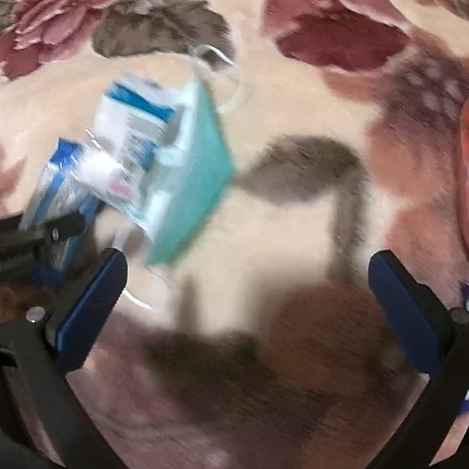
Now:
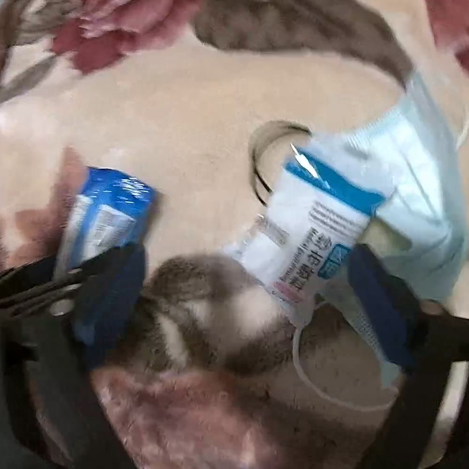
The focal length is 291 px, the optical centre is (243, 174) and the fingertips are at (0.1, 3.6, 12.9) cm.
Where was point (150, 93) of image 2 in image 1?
[48, 90]
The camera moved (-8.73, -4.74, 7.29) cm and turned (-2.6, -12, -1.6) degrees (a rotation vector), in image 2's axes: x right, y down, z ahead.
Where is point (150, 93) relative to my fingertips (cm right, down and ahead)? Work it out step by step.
Same point in image 1: (48, 90)
Lens distortion: too large to triangulate
Estimated depth ~ 25.4 cm
Right of the camera ~ -8.7 cm
Down from the camera ~ -7.6 cm
From the fingertips = (right, down, depth) - fingertips = (-8.7, -7.6, 25.4) - (0.1, 3.6, 12.9) = (-8.8, -11.2, 12.5) cm
Is that point where the fingertips would close? no
